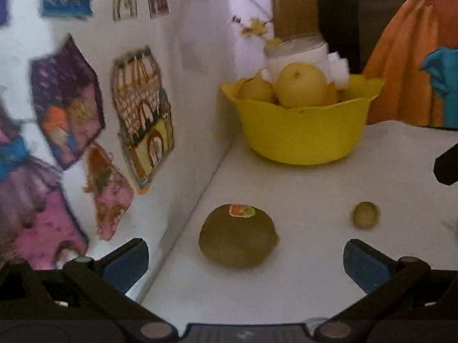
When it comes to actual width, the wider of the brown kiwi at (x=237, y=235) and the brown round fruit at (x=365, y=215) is the brown kiwi.
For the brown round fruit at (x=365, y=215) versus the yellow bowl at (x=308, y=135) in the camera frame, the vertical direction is down.
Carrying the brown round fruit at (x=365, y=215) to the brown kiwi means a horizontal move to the left in the frame.
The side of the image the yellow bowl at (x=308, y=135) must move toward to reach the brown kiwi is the left.
